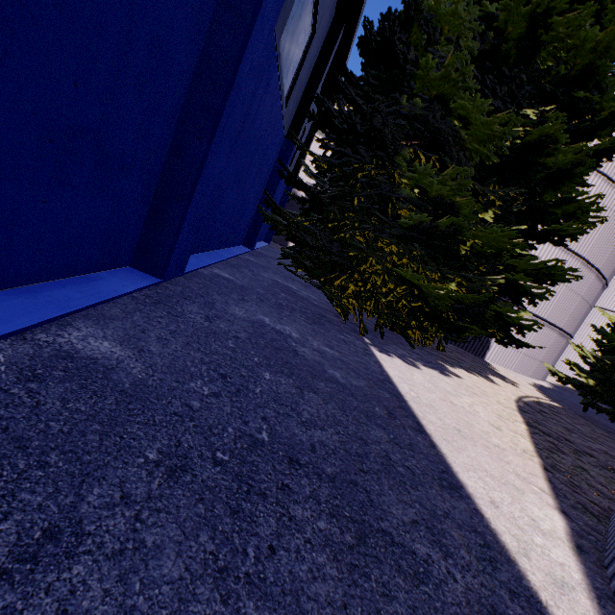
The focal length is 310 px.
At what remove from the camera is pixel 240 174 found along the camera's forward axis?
862cm

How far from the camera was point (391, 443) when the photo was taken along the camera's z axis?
313 centimetres

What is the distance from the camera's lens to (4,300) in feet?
8.10

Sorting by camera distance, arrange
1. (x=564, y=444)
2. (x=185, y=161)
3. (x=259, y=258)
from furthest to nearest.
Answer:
(x=259, y=258)
(x=564, y=444)
(x=185, y=161)

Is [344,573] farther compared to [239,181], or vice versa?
[239,181]

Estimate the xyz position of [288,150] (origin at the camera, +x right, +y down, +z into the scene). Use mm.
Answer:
(-820, -6878, 13461)

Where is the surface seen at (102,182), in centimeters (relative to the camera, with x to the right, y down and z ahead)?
(-214, -131, 321)

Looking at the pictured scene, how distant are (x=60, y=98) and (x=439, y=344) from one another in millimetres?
10972

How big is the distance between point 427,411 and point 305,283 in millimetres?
7867

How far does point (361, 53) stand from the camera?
262 inches

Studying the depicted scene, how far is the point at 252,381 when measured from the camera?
10.1 ft

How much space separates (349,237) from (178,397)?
5.52 m

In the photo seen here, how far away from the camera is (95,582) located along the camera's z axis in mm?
1157

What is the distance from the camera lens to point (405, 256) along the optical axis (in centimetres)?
733

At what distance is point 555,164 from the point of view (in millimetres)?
7773

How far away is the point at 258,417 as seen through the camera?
256 cm

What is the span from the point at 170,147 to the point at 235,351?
2.98m

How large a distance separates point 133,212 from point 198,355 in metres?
2.30

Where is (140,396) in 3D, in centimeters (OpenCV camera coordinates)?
(-119, 63, 219)

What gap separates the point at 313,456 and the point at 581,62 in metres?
12.0

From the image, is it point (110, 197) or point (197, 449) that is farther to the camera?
point (110, 197)

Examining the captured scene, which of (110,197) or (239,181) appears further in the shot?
(239,181)

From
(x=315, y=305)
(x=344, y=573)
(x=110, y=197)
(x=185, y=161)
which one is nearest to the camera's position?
(x=344, y=573)
